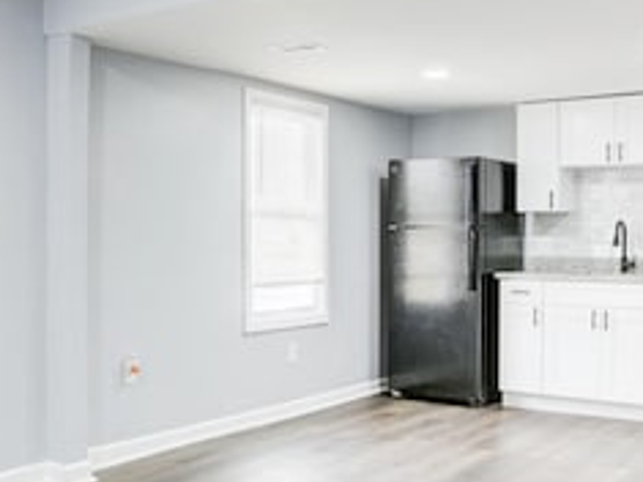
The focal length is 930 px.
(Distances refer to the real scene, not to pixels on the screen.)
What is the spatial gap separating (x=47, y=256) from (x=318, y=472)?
167cm

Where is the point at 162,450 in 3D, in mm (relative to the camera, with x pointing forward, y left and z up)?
(5005, 851, -1116)

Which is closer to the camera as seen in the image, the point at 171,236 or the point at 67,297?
the point at 67,297

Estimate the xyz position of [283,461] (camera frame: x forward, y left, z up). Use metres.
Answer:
(4.82, 0.20, -1.13)

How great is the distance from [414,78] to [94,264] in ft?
7.41

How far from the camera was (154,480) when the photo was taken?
4435 mm

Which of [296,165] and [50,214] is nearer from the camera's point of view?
[50,214]

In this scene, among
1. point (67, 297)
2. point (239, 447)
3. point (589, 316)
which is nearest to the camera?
point (67, 297)

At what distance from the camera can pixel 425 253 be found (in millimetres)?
6596

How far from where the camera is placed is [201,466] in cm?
468

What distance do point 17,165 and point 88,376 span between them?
1.10 meters

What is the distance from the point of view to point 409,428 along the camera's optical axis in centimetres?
568

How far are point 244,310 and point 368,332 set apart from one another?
148 cm

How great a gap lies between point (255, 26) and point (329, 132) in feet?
7.52

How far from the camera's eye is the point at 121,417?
15.8ft

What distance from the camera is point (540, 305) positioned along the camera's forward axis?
6.31 m

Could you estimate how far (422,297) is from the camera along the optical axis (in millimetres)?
6609

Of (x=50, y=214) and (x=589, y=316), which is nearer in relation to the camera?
(x=50, y=214)

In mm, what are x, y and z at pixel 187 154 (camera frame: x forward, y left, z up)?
(5242, 760, 489)

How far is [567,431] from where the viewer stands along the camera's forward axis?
5.66 meters

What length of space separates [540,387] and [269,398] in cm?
184

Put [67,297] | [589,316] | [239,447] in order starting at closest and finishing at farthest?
[67,297] → [239,447] → [589,316]

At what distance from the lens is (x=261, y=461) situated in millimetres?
4815
